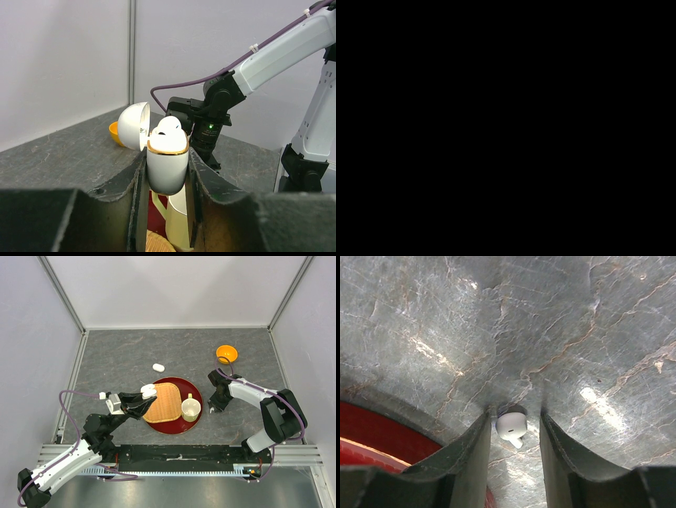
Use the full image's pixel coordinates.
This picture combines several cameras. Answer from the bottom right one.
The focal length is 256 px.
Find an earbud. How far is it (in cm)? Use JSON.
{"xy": [511, 424], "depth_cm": 14.1}
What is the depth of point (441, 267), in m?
0.10
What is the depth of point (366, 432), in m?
0.14
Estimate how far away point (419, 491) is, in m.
0.04
